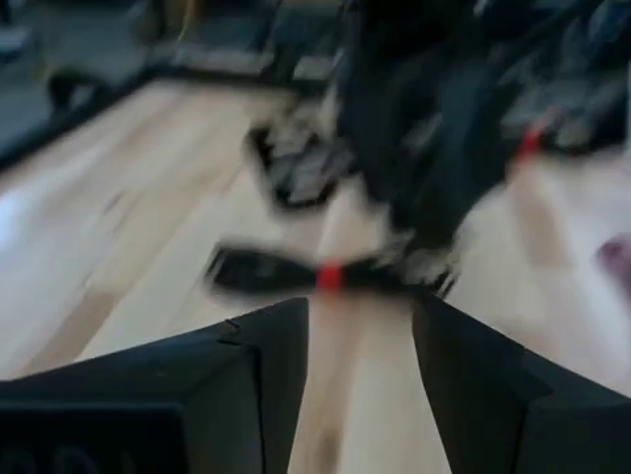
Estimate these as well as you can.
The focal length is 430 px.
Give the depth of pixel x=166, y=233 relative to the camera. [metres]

0.388

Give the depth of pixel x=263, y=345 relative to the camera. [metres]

0.075

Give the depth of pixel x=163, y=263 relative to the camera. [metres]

0.356

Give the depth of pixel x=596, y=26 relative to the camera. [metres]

0.575

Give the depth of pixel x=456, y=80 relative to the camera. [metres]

0.191

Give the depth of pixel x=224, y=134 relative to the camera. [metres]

0.567

